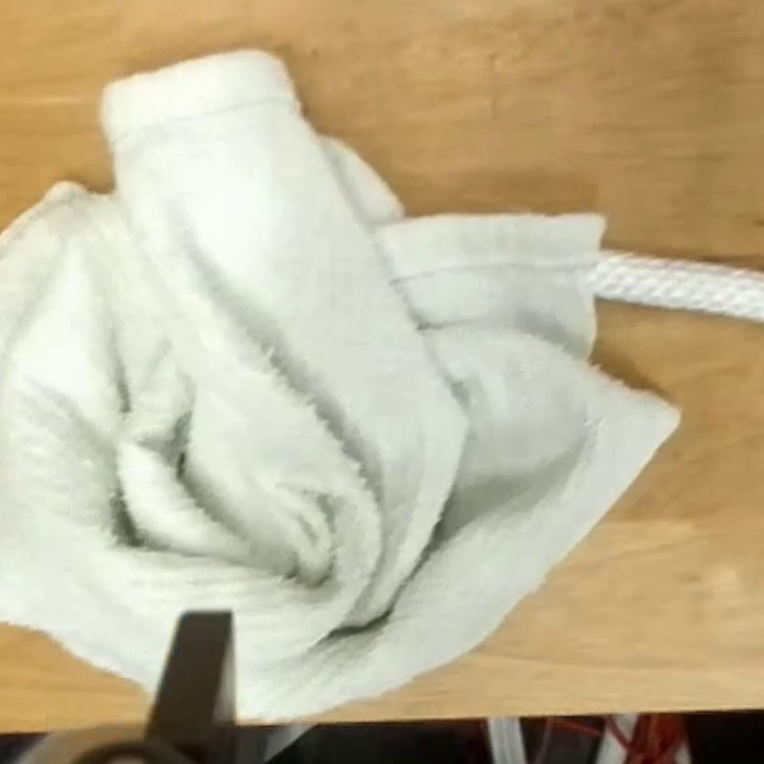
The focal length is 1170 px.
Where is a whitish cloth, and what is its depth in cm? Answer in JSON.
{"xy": [278, 376], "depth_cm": 32.5}
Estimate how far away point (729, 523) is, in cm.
36.5
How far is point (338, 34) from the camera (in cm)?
32.8
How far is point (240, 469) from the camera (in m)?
0.34
